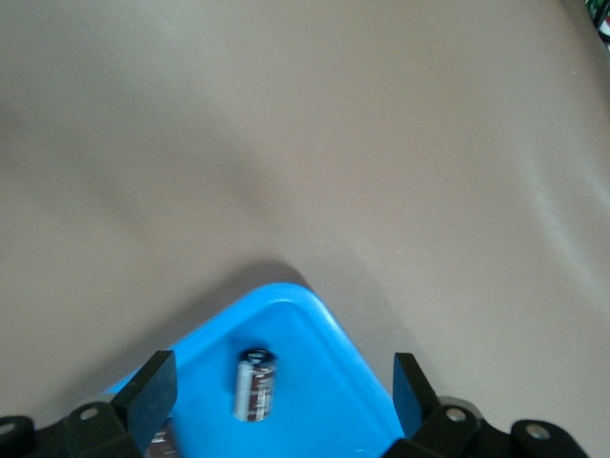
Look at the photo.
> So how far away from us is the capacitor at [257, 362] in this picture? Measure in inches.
11.2 in.
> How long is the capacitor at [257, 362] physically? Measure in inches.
2.3 in.
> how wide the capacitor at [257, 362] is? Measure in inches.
1.1 in.
